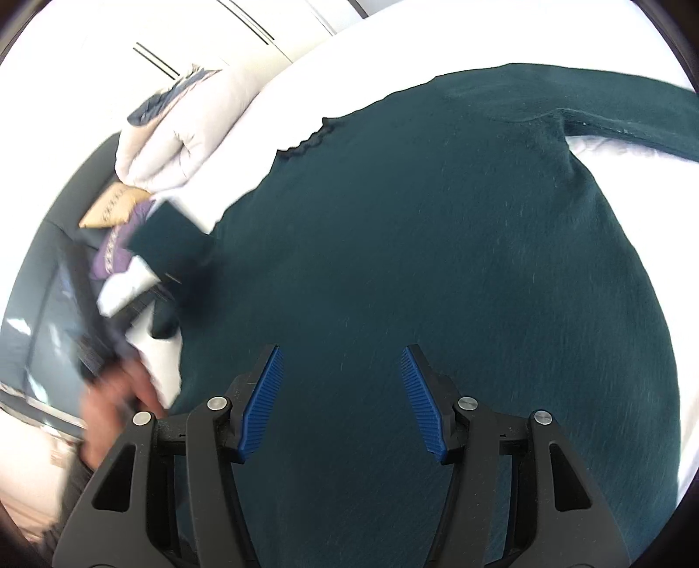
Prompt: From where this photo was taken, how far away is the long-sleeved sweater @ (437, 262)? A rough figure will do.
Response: From where the picture was taken, the long-sleeved sweater @ (437, 262) is about 20 centimetres away.

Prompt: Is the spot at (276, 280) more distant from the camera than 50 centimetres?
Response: nope

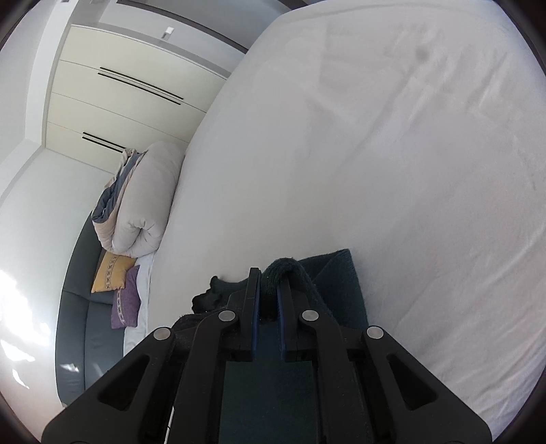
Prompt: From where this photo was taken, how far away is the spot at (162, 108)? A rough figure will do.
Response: From where the picture was taken, the spot at (162, 108) is about 170 centimetres away.

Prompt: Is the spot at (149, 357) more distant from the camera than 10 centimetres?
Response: nope

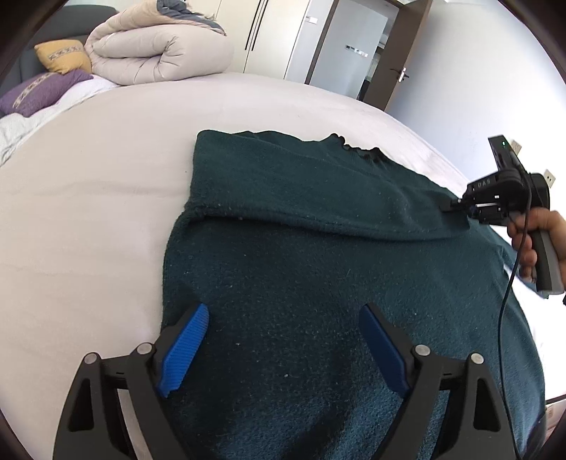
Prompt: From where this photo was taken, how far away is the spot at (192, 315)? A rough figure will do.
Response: From where the picture was taken, the spot at (192, 315) is about 10 centimetres away.

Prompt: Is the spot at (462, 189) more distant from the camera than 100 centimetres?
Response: nope

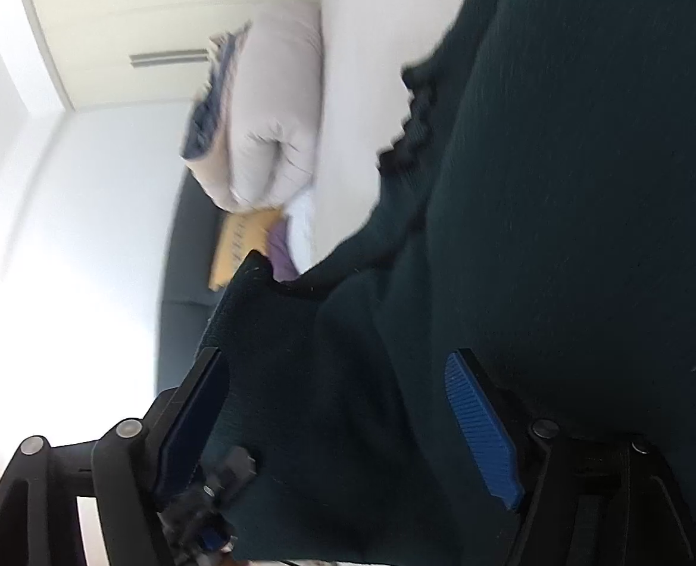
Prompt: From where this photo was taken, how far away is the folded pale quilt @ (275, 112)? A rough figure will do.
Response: From where the picture was taken, the folded pale quilt @ (275, 112) is about 102 centimetres away.

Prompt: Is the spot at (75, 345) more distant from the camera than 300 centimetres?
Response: nope

